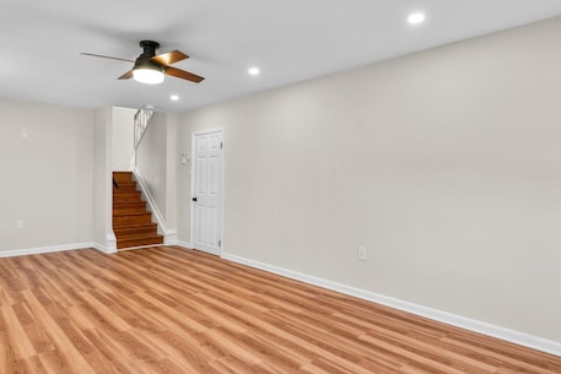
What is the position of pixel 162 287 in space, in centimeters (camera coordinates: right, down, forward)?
(-144, 122, 441)

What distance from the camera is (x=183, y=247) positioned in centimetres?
697

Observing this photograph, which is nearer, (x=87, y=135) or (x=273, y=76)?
(x=273, y=76)

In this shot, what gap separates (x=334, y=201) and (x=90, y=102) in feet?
14.6

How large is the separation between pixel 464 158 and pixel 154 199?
598 cm

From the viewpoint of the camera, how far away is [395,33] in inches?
130

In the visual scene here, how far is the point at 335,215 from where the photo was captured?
453 cm

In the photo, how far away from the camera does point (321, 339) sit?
3160 millimetres

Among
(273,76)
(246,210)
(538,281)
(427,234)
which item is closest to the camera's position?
(538,281)

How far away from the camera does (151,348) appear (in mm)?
2834

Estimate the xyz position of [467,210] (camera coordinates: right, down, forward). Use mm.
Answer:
(1679, 206, 3522)

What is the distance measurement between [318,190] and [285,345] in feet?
7.01

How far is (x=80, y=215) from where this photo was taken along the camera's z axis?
256 inches

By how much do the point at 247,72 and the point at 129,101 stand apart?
2.54m

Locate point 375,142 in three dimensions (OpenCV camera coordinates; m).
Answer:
(1.03, -0.49, 4.15)

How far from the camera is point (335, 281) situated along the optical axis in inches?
179

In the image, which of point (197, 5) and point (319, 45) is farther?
point (319, 45)

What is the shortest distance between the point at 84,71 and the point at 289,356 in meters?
3.84

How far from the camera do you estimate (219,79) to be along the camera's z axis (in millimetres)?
4697

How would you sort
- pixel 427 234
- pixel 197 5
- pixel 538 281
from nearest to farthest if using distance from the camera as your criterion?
pixel 197 5 → pixel 538 281 → pixel 427 234

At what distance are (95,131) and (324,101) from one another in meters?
4.47

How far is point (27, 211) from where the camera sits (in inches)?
232
